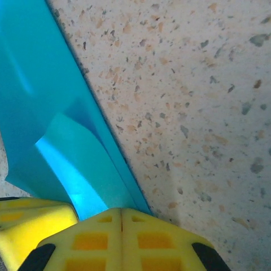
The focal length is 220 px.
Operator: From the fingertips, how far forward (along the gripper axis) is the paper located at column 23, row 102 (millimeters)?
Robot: 69 millimeters
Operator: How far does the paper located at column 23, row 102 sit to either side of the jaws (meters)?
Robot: 0.064 meters to the left
